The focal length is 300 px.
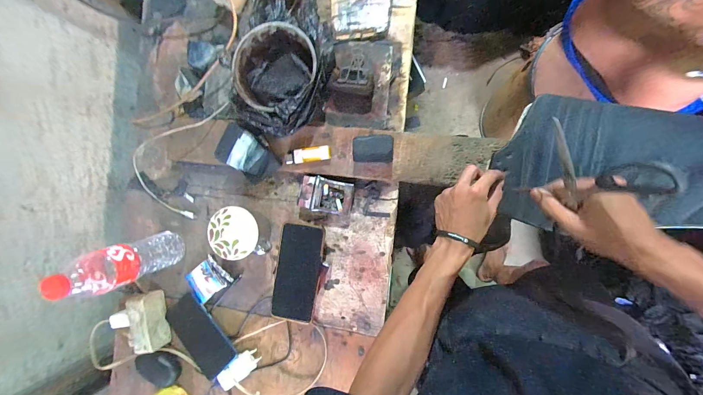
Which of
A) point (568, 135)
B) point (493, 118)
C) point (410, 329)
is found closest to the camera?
point (410, 329)

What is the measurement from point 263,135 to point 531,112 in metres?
0.447

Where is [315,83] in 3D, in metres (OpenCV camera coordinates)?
(-0.059, -0.189, 0.494)

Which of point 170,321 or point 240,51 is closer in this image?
point 240,51

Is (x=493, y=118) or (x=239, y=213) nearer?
(x=239, y=213)

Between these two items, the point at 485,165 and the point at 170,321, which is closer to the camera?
the point at 485,165

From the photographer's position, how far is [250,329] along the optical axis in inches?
22.35

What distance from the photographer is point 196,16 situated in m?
0.590

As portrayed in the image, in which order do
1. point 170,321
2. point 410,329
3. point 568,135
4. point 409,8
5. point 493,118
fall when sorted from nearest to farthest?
point 410,329, point 568,135, point 409,8, point 170,321, point 493,118

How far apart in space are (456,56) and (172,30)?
1.118 m

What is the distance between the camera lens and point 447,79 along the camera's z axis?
131.6cm

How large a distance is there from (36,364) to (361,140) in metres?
0.701

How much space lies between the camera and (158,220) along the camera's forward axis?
598mm

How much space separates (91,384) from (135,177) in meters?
0.449

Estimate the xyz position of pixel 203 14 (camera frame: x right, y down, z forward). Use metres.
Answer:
(-0.294, -0.365, 0.593)

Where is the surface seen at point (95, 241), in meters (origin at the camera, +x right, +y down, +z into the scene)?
(-0.543, 0.093, 0.631)

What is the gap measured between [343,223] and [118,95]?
0.589 m

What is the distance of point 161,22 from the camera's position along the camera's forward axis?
0.598m

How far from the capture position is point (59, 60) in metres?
0.565

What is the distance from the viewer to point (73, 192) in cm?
57.6

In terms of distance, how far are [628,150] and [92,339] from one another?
101.9 cm

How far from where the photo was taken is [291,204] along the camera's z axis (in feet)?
1.849

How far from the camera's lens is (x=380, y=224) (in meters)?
0.539
